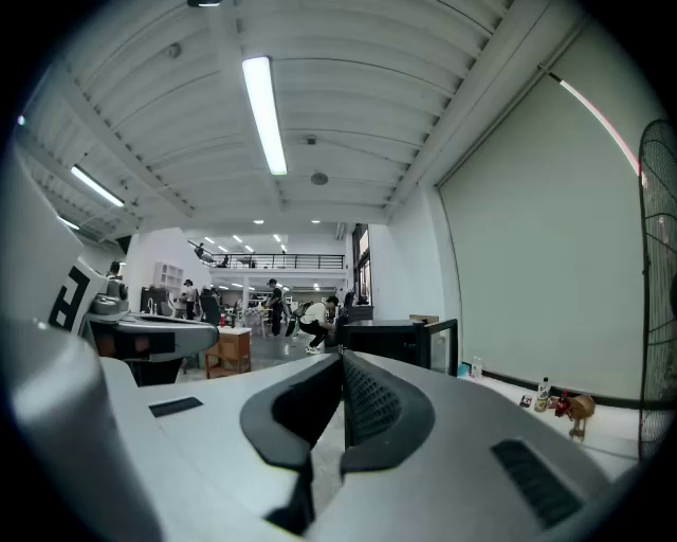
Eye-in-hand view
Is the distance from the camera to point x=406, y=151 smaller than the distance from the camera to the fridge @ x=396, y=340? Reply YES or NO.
NO

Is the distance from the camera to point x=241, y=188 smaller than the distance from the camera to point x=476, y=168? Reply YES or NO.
NO

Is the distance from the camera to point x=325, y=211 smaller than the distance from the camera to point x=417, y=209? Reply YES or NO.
NO

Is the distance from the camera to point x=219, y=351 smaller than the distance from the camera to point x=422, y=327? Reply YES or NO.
NO

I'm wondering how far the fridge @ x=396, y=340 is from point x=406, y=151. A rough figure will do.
The distance from point x=406, y=151 to the fridge @ x=396, y=340 is 8 ft.

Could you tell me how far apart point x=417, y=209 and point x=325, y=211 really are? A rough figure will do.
As the crow flies, point x=417, y=209 to point x=325, y=211 is 5 ft.

